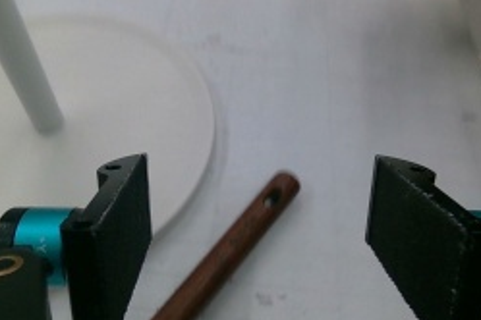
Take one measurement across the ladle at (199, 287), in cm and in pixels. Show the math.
Actual size ≈ 1.6 cm
Edge pixels: (187, 277), (211, 297)
Size in the image = √((211 - 187)² + (297 - 277)²) = 31 px
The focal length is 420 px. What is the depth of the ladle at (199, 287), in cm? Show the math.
Distance = focal length · actual size / size in the image = 420 · 1.6 / 31 = 21.7 cm
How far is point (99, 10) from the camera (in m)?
0.340
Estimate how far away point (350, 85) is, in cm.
30.7
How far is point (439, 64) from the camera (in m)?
0.323
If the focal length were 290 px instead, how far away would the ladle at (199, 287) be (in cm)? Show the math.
Distance = focal length · actual size / size in the image = 290 · 1.6 / 31 = 15.0 cm
